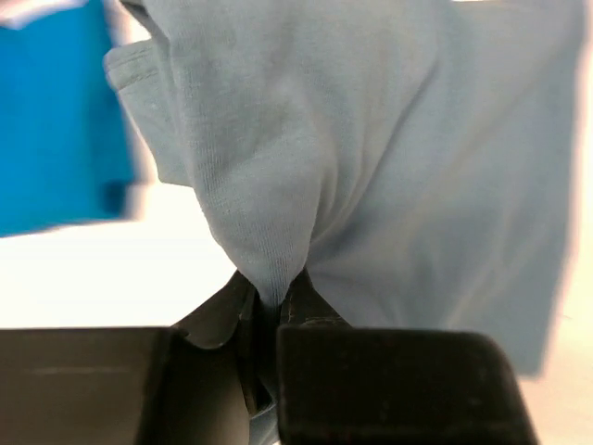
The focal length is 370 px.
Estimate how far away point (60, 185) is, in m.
0.316
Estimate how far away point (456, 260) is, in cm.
23.3
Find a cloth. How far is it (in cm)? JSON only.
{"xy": [67, 166], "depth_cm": 31.1}
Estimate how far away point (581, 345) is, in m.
0.246
